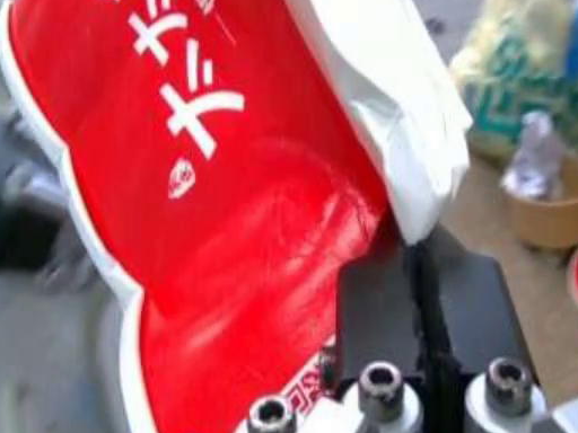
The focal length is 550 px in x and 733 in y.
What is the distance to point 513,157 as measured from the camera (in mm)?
874

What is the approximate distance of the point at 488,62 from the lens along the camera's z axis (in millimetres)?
869

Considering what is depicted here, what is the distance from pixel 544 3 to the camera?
2.654 feet

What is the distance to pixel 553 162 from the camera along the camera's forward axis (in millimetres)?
786

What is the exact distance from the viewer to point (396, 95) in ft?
0.403

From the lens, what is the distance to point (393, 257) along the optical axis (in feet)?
0.408

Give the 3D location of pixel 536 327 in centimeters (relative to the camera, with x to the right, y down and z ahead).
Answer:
(32.6, 10.9, 68.3)

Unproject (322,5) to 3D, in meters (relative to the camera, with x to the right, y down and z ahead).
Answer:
(0.008, -0.036, 0.128)

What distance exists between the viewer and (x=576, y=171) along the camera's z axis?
767 millimetres

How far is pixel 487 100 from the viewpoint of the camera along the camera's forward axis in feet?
2.862

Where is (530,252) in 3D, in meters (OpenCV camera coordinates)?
(0.358, 0.039, 0.775)

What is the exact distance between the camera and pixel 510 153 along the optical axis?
2.866 feet
